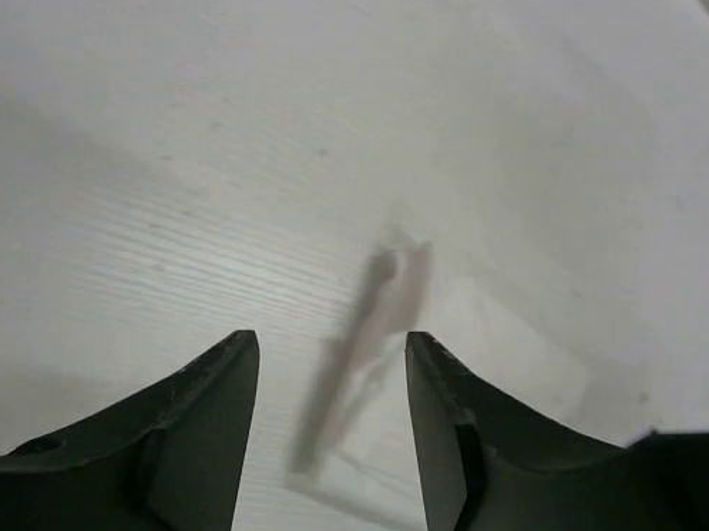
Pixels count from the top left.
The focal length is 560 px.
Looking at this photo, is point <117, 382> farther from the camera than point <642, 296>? No
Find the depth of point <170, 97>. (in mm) 233
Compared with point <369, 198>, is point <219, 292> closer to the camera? Yes
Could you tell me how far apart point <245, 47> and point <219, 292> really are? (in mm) 114
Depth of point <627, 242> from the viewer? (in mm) 445
